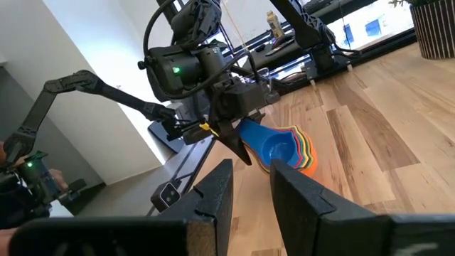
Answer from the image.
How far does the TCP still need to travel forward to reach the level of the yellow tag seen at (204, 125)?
23.4 cm
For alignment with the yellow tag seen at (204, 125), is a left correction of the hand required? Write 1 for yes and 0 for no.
1
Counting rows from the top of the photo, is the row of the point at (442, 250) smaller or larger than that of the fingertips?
larger
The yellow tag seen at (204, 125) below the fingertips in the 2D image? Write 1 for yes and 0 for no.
0
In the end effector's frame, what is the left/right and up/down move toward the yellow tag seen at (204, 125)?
5.4 cm to the left and 6.2 cm down
